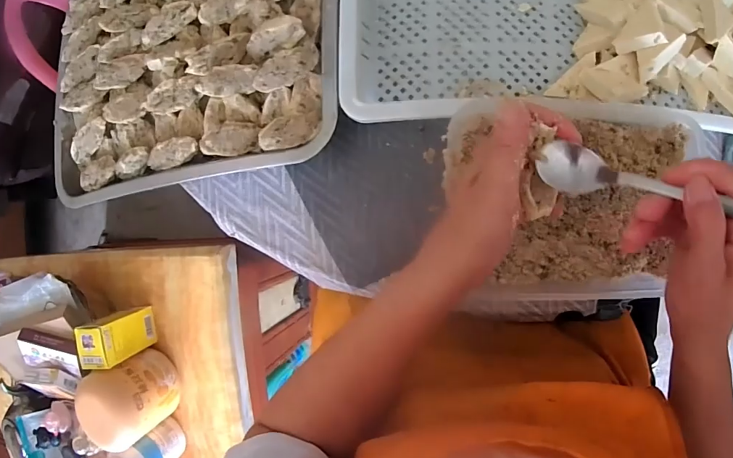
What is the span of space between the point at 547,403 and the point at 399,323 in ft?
0.39

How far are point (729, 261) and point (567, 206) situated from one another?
0.17m

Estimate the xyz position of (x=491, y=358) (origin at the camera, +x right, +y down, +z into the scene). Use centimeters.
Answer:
(10.6, 11.1, 36.0)

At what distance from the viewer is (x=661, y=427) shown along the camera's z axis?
21.7cm

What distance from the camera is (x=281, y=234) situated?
416mm

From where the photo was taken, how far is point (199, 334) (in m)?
0.60

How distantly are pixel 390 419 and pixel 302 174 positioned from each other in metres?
0.23

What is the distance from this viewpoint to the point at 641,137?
0.32m

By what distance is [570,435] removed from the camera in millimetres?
237

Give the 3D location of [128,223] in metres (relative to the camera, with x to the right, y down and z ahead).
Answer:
(-0.757, -0.047, 1.269)

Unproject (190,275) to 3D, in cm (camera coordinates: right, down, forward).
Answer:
(-25.2, 5.6, 59.8)

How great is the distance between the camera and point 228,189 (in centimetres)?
42.4

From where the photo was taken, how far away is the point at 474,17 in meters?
0.37

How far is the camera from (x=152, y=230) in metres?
1.22

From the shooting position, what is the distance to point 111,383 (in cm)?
47.5

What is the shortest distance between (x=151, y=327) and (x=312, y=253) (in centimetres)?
35.7
